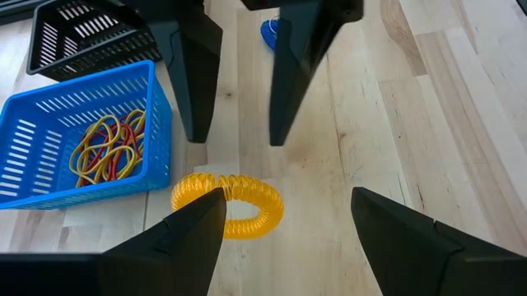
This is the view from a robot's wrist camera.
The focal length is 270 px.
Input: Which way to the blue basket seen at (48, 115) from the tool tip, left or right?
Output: left
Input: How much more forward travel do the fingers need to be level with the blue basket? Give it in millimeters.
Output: 167 millimeters
